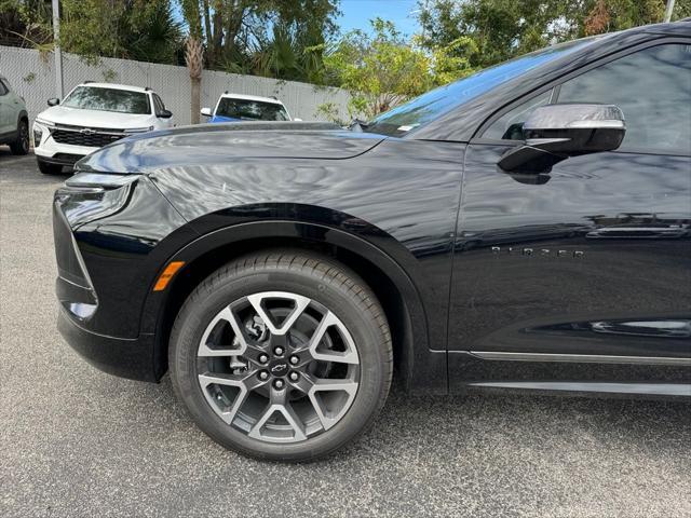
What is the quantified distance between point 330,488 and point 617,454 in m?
1.29

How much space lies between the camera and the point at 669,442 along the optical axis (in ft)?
7.89

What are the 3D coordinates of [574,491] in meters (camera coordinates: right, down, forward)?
(0.90, 0.92, 2.04)

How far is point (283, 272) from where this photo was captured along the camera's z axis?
1.90 meters

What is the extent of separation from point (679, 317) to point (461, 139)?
3.40 ft

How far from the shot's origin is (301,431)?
2045 mm

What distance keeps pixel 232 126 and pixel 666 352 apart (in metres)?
1.97

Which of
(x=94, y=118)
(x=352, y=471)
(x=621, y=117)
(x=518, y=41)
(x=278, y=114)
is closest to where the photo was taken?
(x=621, y=117)

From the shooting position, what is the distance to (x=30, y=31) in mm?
15672

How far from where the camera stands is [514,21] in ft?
58.0

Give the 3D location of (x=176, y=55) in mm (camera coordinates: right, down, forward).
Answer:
(-5289, -6371, 16250)

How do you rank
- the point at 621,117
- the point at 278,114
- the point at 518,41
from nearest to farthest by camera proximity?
the point at 621,117
the point at 278,114
the point at 518,41

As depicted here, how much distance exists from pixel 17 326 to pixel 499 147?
300cm

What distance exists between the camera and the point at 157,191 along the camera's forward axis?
1.90 m

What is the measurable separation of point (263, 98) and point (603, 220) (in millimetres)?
10051

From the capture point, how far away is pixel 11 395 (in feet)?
8.09

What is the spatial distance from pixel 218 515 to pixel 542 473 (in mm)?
1299

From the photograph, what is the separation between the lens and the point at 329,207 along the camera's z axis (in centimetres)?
184

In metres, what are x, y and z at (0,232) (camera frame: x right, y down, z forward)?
(-3.51, -0.27, 5.29)

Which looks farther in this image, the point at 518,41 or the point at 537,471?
the point at 518,41

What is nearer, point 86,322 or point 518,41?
point 86,322

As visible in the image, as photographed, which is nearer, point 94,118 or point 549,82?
point 549,82

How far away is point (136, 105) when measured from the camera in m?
9.36
